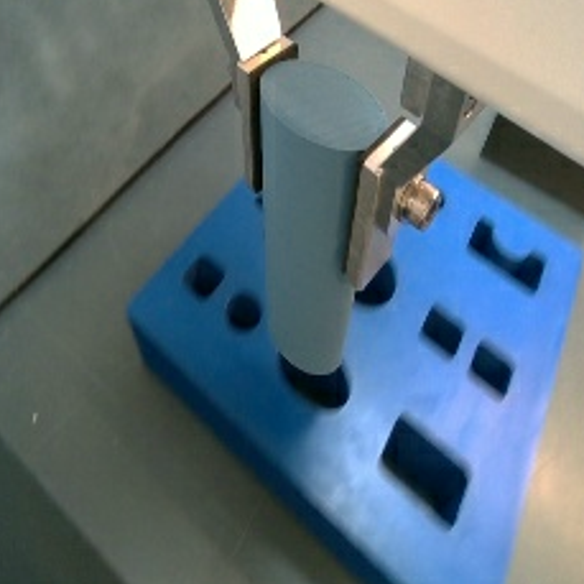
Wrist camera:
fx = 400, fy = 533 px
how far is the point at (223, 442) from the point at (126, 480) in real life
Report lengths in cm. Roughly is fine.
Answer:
Straight line: 6 centimetres.
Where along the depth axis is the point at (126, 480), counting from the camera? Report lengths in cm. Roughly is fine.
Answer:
Looks like 24 centimetres.
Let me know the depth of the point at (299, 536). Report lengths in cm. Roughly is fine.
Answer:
Maybe 24 centimetres.
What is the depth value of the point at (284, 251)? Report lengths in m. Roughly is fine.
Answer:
Looks like 0.15 metres.
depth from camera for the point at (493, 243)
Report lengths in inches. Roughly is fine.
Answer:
Its depth is about 12 inches.
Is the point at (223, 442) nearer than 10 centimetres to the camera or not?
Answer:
no
